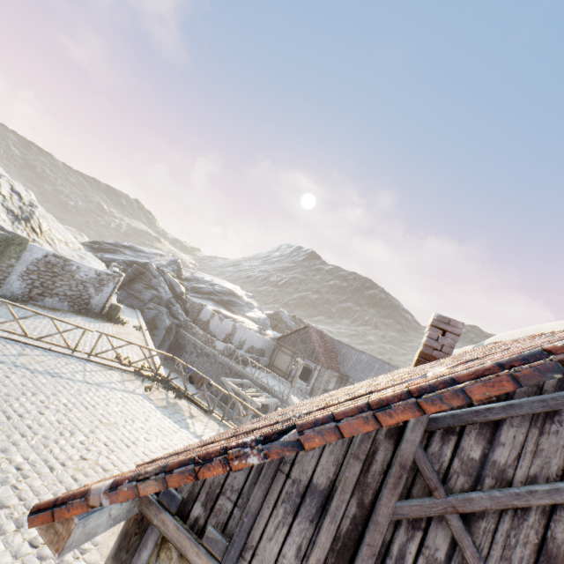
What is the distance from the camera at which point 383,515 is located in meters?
1.82

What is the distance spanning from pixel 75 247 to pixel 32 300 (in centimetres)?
1557

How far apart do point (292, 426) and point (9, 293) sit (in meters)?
18.8

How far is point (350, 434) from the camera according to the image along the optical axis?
4.82 feet

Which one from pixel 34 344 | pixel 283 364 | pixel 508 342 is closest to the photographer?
pixel 508 342

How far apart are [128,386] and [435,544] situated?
478 inches

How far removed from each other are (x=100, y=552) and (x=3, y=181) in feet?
86.4

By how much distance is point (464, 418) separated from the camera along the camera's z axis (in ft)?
6.01

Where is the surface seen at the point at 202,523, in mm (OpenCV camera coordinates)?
(-618, 1866, 2184)

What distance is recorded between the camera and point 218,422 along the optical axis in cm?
1193

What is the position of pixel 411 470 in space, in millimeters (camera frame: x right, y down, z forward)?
(862, 1247, 1869)

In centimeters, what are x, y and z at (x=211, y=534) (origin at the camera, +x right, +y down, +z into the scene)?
(-53, 188, 210)

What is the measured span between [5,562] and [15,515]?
0.83 metres

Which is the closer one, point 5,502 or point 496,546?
point 496,546

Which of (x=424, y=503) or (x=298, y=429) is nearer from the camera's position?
(x=298, y=429)

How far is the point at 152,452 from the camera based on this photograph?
805cm

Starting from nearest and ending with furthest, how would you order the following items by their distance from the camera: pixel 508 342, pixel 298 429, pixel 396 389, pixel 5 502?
pixel 298 429, pixel 396 389, pixel 508 342, pixel 5 502

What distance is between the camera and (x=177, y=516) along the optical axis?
2254mm

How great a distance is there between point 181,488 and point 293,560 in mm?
1001

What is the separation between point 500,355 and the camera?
5.60 ft

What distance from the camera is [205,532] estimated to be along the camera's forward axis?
6.93 ft

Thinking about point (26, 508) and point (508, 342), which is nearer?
point (508, 342)

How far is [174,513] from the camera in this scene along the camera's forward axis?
2.23m
